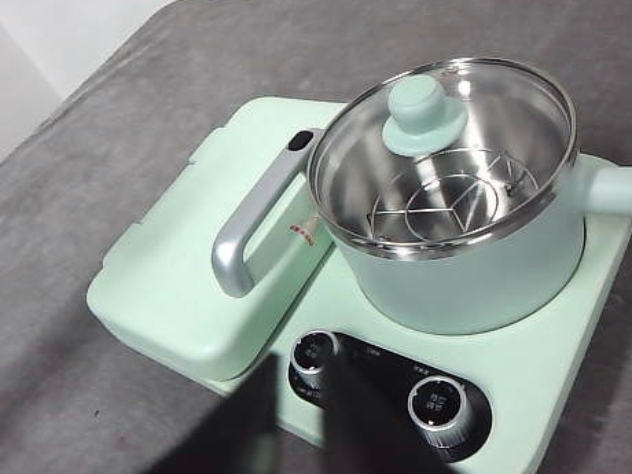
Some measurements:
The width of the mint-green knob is 1.6 inches.
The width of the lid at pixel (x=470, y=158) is 4.1 inches.
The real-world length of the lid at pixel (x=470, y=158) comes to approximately 6.0 inches.
